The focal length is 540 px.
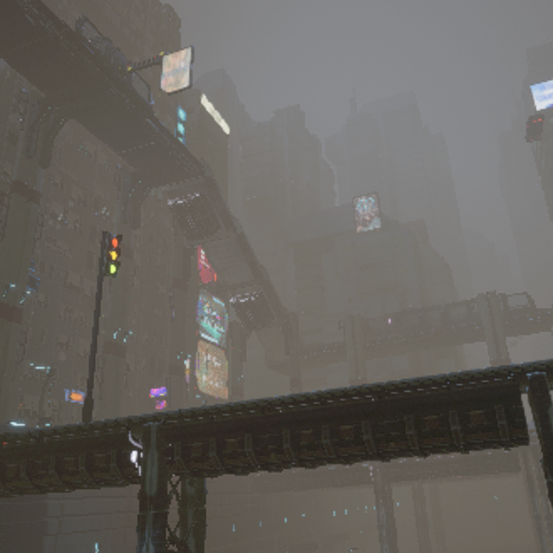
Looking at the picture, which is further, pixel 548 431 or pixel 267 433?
pixel 267 433

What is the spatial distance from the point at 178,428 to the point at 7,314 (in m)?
22.5

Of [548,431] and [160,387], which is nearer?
[548,431]

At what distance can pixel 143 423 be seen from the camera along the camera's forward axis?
20409mm

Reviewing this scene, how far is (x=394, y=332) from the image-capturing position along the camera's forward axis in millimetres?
65805

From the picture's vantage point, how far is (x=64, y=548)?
3165 centimetres

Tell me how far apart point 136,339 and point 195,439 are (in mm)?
42332

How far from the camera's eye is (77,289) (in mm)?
53096

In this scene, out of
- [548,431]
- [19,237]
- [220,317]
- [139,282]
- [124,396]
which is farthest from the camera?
[220,317]

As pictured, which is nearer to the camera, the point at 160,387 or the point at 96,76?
the point at 96,76

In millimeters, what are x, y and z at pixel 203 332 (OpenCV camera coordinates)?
(-9101, 7312, 70745)

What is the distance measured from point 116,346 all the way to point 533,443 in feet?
119

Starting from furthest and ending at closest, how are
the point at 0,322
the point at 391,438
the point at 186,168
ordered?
the point at 186,168, the point at 0,322, the point at 391,438

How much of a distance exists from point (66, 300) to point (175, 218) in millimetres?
14052

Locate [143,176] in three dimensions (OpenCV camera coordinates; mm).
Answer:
(-11885, -9082, 50434)

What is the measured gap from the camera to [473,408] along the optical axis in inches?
619

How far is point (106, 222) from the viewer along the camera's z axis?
193 ft

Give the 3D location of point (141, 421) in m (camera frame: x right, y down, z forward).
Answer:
(-4.79, 5.28, 20.01)

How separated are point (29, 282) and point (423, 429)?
3319cm

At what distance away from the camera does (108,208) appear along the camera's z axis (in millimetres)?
59664

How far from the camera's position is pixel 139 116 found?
4447 cm

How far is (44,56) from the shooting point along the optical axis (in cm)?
3824

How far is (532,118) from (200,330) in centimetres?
4644
